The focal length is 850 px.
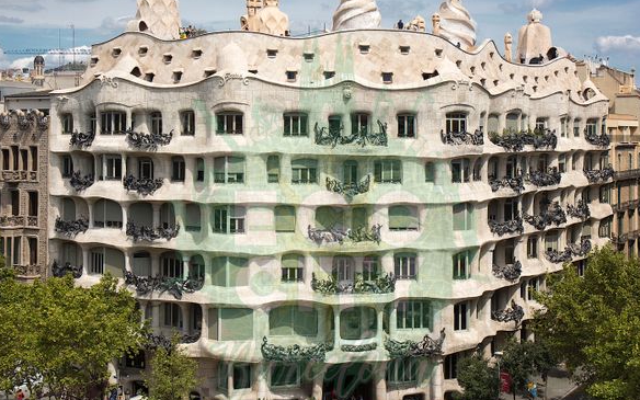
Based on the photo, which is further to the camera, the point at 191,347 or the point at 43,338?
the point at 191,347

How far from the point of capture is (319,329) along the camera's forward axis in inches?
2516

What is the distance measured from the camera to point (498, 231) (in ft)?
232

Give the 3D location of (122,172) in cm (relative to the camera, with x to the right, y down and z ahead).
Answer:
(-1563, -216, 6703)

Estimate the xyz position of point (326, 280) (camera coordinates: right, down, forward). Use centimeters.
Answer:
(46, 604, 6375)

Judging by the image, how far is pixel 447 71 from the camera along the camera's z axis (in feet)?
221

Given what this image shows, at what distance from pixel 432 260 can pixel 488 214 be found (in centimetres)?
1043

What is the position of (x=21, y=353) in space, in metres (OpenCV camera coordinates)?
(-16.26, 8.35, 46.06)

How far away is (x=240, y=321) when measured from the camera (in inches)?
2467

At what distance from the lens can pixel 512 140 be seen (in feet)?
237

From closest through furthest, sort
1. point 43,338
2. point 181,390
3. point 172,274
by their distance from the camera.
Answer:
point 43,338, point 181,390, point 172,274

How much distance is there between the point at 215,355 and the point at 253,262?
741 cm

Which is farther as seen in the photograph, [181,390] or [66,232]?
[66,232]

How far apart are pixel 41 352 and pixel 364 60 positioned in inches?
1371

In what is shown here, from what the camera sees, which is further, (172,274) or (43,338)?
(172,274)

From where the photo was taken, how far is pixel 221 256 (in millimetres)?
62702

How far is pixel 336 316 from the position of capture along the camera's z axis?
62.5 metres

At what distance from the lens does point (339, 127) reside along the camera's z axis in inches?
2553

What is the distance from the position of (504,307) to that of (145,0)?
4201cm

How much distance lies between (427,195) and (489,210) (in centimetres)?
1089

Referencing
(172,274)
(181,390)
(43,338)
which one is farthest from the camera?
(172,274)

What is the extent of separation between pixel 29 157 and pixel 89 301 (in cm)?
2961

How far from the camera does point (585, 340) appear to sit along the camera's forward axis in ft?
179
